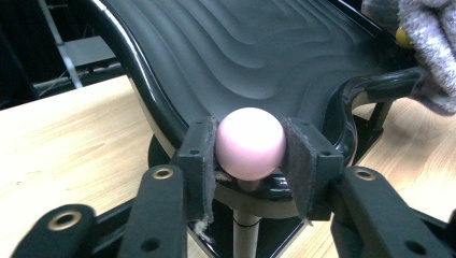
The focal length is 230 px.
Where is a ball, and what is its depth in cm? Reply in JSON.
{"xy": [251, 134], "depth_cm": 8.9}
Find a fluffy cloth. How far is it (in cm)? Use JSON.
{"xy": [426, 16], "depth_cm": 20.4}
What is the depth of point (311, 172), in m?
0.074
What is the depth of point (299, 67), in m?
0.205
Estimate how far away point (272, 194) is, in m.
0.099
